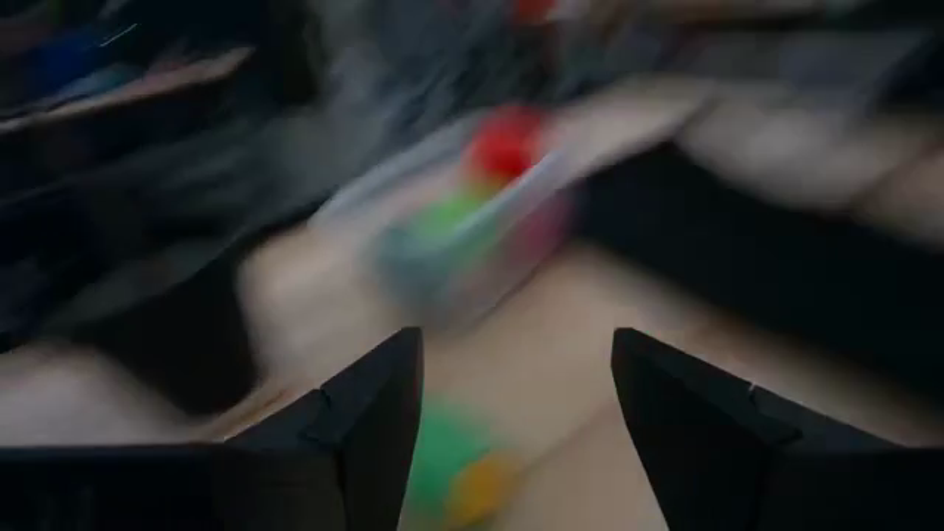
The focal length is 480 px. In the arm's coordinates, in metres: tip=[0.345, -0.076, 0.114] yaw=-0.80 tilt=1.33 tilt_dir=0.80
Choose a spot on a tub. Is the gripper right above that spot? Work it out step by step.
Tub: at (472, 242)
Where the gripper would land: below the image
Offset right in the image ~ -0.022 m
Offset up in the image ~ 0.178 m
Image right, in the arm's axes = (cos(yaw), sin(yaw)) = (cos(-0.80), sin(-0.80)) = (0.697, -0.717)
Image up, in the arm's axes = (-sin(yaw), cos(yaw)) = (0.717, 0.697)
Move = offset right * image right + offset up * image up = -0.022 * (0.697, -0.717) + 0.178 * (0.717, 0.697) = (0.112, 0.140) m
New position = tip + move = (0.345, -0.076) + (0.112, 0.140) = (0.457, 0.064) m
Distance to move = sqrt(0.112**2 + 0.140**2) = 0.179 m
Lined up (within 0.02 m)? 0.179 >= 0.02, so no
